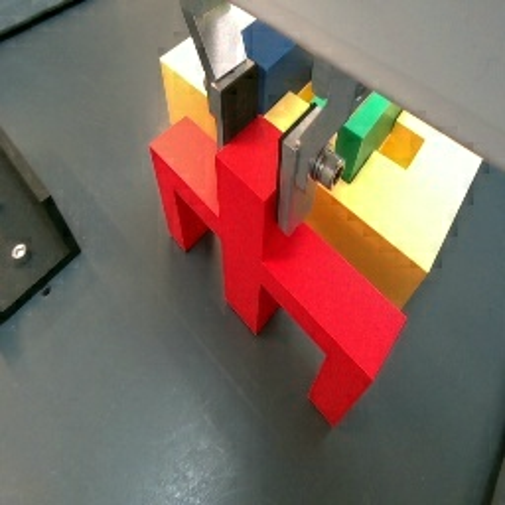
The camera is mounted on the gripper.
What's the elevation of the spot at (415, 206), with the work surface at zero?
about 2.1 inches

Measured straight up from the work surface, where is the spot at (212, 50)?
about 4.9 inches

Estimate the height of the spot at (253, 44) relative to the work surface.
about 3.2 inches

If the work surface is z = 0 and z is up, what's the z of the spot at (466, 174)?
about 2.1 inches

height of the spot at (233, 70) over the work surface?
about 4.6 inches

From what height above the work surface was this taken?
about 7.7 inches

